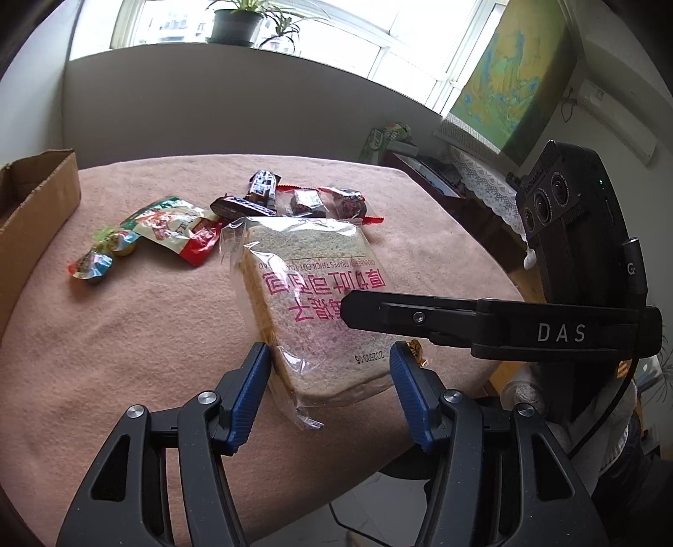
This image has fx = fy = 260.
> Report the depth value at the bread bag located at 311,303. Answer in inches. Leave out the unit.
4.7
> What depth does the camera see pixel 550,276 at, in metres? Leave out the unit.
0.111
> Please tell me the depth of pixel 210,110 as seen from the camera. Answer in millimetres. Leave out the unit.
574
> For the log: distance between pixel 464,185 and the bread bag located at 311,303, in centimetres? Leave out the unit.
128.4
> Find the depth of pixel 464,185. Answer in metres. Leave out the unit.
1.108
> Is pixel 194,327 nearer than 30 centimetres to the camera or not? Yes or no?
yes
